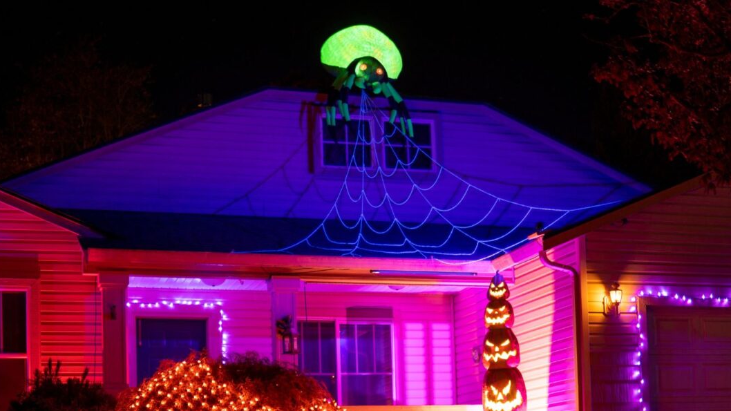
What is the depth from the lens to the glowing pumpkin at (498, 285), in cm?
1350.0
